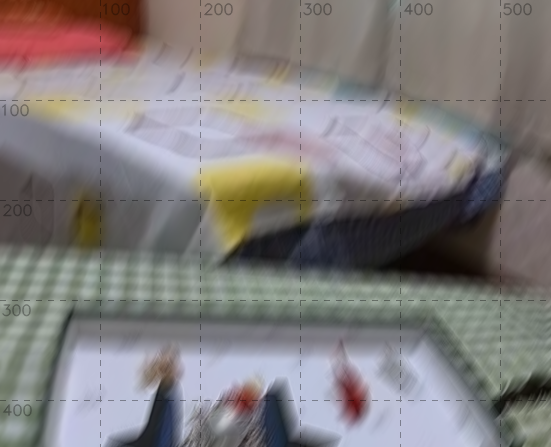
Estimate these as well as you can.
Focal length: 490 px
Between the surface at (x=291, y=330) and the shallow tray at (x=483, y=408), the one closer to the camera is the shallow tray at (x=483, y=408).
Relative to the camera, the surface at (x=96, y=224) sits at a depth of 0.71m.
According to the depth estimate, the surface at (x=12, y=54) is 1.70m from the camera.
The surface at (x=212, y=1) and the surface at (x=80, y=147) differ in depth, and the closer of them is the surface at (x=80, y=147).
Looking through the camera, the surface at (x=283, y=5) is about 2.04m away.
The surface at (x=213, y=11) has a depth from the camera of 2.41m.
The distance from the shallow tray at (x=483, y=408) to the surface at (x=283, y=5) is 2.04m.
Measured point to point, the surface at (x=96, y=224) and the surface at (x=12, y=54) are 1.45m apart.
